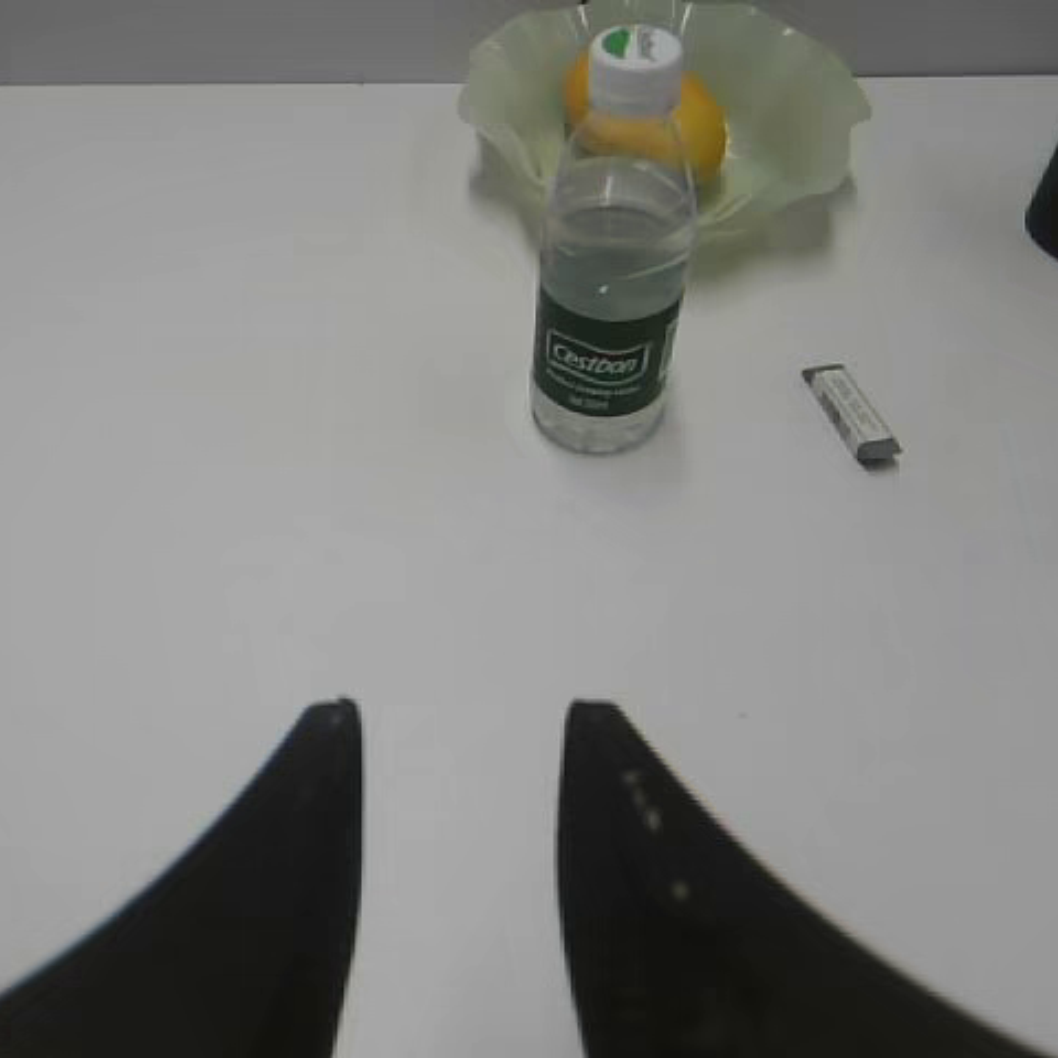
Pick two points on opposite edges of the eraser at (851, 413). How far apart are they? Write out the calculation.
Physical size ~ 5.6 cm
Edge pixels: (820, 366), (888, 467)
Apparent size = sqrt((888 - 820)**2 + (467 - 366)**2) = 122 px
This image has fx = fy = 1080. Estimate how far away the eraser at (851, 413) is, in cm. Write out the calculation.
Depth = focal length * physical size / apparent size = 1080 * 5.6 / 122 = 49.6 cm
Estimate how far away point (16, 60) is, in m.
0.673
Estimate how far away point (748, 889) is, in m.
0.081
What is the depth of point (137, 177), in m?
0.619
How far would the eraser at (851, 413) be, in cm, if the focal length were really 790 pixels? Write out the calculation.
Depth = focal length * physical size / apparent size = 790 * 5.6 / 122 = 36.3 cm
